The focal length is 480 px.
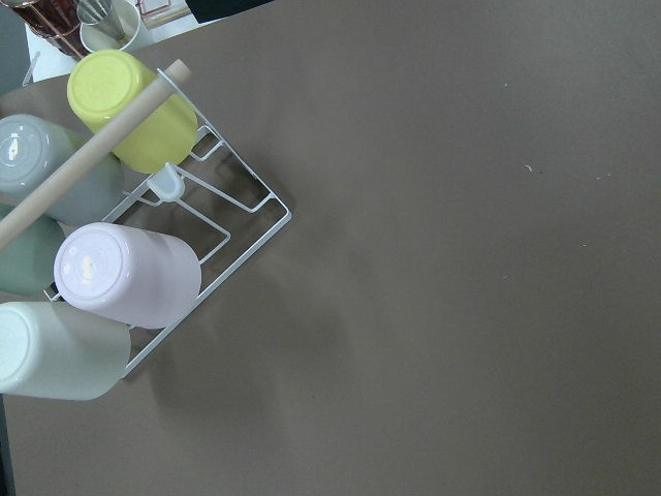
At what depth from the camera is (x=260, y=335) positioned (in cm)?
44.4

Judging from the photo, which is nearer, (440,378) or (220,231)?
(440,378)

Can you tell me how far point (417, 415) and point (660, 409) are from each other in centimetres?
19.5

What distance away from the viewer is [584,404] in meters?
0.396

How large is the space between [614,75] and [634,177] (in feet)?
0.332

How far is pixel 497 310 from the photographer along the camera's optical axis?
0.421m

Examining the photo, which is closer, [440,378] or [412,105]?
[440,378]

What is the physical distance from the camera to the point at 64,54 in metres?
0.637

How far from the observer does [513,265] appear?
1.401 feet

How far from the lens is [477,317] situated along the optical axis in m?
0.422

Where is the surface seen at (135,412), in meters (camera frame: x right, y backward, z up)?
(-0.181, -0.444, -0.150)

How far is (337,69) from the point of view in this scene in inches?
19.25

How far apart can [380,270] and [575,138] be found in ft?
0.713

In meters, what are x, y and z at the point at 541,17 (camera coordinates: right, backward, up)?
(0.207, -0.472, 0.230)

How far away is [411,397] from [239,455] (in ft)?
0.526

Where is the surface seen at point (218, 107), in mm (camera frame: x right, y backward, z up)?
(-117, -498, 148)

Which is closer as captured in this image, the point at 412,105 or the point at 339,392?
the point at 339,392

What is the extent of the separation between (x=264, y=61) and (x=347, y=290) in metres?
0.256

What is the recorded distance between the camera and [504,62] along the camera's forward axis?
1.533 ft

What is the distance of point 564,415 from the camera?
39.6cm

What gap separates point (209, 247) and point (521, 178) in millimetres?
301
